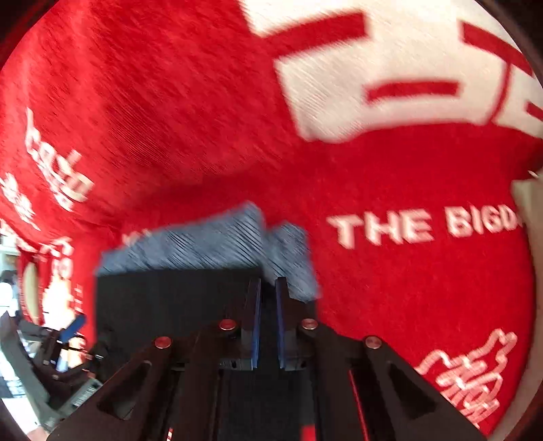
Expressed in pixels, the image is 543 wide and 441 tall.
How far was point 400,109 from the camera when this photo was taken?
95mm

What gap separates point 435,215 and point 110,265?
332 millimetres

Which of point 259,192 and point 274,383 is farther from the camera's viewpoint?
point 259,192

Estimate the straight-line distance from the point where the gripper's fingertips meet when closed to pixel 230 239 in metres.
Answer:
0.053

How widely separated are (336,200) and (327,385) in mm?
153

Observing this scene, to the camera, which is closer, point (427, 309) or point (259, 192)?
point (427, 309)

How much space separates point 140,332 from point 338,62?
0.266m

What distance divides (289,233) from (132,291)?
0.170 meters

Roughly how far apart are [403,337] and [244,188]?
200 mm

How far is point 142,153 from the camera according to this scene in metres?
0.138

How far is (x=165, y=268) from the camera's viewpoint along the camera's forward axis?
17.4cm

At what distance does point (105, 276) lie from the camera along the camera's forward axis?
185 mm

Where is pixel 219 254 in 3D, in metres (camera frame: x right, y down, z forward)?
(-0.038, 0.019, 0.162)

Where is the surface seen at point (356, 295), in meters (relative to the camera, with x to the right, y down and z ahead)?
(0.073, 0.054, 0.155)

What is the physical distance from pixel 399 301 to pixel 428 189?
0.336ft

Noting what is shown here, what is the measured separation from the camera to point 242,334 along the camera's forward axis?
0.077 metres

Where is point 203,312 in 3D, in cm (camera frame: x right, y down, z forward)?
(-5.3, 6.8, 15.7)

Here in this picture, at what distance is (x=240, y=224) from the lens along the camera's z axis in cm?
16.1

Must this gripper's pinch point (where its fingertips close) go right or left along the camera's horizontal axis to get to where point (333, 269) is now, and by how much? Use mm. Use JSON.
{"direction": "right", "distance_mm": 54}

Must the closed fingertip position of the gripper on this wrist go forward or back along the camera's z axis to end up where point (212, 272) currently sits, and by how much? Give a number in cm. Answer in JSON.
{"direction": "forward", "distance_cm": 3.3}

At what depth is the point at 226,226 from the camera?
0.164m

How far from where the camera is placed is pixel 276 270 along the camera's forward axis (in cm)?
14.9

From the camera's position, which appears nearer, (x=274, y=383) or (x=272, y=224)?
(x=274, y=383)

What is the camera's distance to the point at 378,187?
0.162 m

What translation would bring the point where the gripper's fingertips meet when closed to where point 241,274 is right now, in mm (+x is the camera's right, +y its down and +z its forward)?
(-21, -3, 26)
